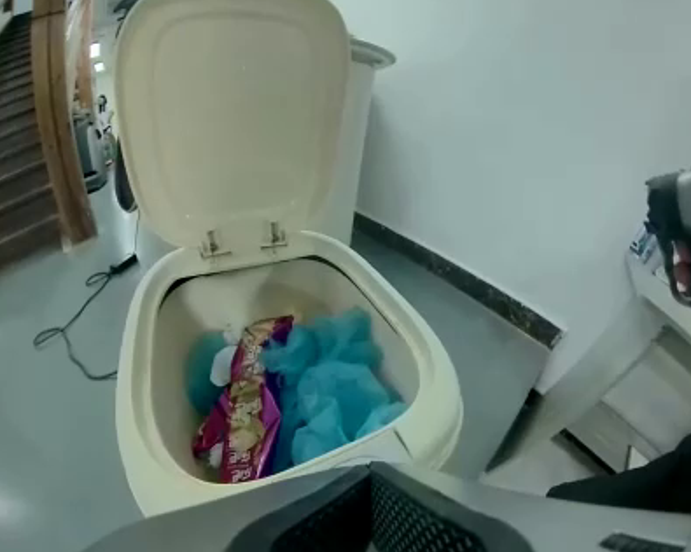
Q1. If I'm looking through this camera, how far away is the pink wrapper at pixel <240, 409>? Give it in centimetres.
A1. 23.2cm

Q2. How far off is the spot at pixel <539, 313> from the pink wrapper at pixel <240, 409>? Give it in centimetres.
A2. 101.1cm

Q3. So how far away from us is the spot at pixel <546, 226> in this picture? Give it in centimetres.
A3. 75.9cm

